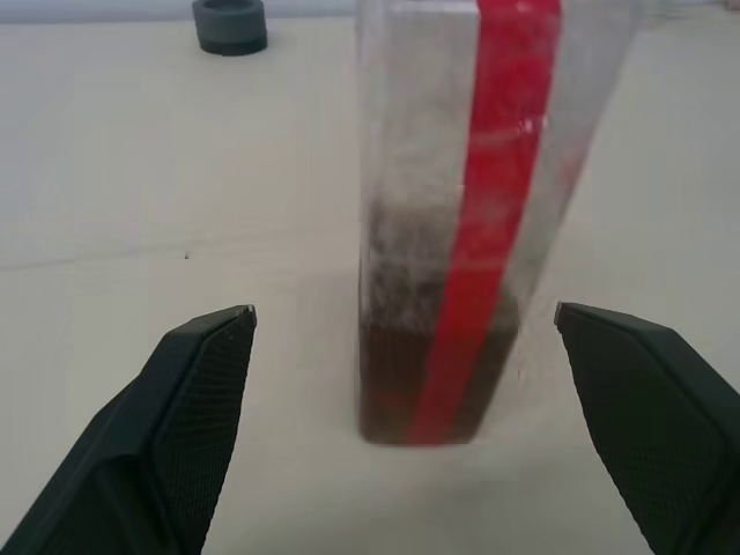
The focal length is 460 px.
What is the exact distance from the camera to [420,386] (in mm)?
130

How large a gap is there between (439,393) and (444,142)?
0.074 m

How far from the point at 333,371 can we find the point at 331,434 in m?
0.025

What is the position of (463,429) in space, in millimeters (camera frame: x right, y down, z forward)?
(30, 47, 145)

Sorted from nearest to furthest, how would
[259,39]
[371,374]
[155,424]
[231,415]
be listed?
[155,424] < [231,415] < [371,374] < [259,39]

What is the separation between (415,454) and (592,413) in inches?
2.91

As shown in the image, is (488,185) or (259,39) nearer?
(488,185)

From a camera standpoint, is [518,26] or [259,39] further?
[259,39]

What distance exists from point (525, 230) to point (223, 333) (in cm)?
6.8

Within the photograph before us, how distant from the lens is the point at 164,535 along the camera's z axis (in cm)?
6.2

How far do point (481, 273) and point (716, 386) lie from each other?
0.050 m

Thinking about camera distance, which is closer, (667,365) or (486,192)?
(667,365)

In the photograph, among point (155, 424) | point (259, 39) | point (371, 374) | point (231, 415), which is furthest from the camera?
point (259, 39)

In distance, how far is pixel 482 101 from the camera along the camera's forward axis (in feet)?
0.273

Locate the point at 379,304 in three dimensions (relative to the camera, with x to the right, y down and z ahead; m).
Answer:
(0.003, 0.006, 0.113)

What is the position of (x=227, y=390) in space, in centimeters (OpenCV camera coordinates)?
(-2.6, 2.0, 8.2)

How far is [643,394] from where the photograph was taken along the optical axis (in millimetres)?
72

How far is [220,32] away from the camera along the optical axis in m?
0.408

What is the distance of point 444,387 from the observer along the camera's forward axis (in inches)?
5.11

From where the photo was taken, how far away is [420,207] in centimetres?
9.7

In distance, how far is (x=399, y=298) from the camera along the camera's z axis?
0.361 ft

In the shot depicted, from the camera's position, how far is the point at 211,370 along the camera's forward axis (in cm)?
7.5
